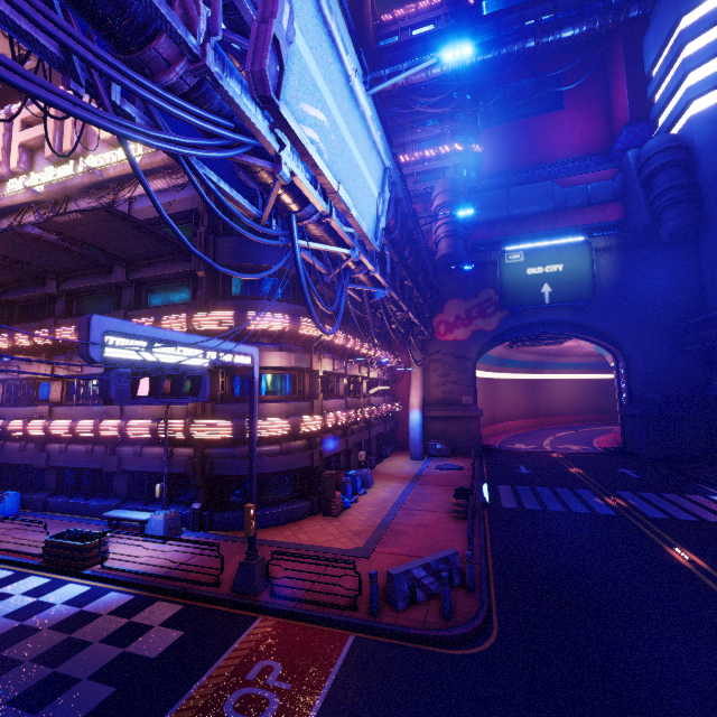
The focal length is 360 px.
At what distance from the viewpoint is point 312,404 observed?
690 inches

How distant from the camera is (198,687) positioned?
24.0 ft

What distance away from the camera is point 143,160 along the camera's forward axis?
55.8ft

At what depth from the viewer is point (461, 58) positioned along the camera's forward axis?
41.4m

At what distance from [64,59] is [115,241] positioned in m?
12.6

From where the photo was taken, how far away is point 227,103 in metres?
6.20

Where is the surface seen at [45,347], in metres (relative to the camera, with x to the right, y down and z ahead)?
(-16.55, -0.56, 18.95)

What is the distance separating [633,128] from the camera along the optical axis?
35406 millimetres

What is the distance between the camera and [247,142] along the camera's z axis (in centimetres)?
716

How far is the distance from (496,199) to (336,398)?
1061 inches

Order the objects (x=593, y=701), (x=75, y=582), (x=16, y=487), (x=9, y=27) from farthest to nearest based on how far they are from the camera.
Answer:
(x=16, y=487), (x=75, y=582), (x=593, y=701), (x=9, y=27)

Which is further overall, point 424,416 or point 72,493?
point 424,416

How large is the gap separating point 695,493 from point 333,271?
23.2 m

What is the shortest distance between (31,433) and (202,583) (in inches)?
559

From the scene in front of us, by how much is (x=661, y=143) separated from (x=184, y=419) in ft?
128

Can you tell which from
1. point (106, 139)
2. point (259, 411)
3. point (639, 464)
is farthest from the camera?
point (639, 464)

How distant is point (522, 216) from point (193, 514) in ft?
120

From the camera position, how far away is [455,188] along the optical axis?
3234 cm

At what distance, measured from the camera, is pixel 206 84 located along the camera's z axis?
6188 millimetres

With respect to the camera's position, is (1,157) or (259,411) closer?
(259,411)

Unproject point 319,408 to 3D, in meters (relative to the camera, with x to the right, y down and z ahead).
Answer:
(-1.93, 2.49, 17.94)

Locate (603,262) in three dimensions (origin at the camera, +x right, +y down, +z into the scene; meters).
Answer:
(21.03, -8.23, 30.80)

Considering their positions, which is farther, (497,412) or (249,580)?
(497,412)
